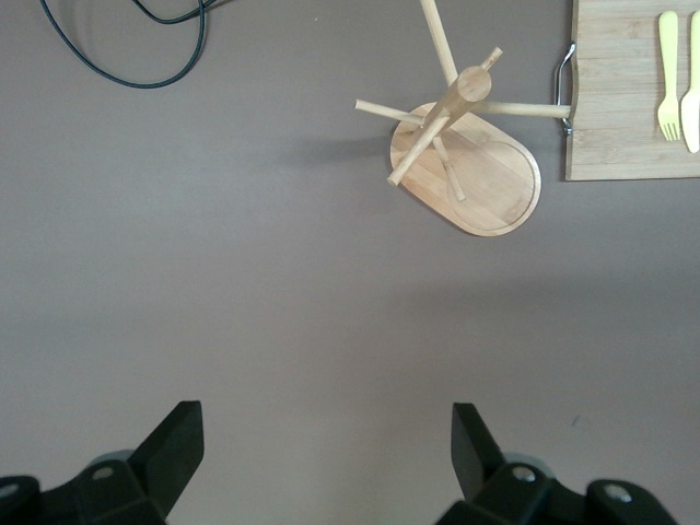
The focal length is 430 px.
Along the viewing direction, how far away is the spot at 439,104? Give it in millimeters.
The camera is 363 millimeters from the spot at 439,104.

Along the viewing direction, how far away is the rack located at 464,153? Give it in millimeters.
The camera is 575 millimeters from the rack located at 464,153.

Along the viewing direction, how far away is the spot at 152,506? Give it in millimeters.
The camera is 88 millimeters from the spot at 152,506.

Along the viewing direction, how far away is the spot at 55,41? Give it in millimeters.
The camera is 573 millimeters from the spot at 55,41.

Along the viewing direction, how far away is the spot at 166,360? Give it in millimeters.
The camera is 638 millimeters from the spot at 166,360.

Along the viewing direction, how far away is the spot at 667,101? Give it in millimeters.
The camera is 549 millimeters from the spot at 667,101.

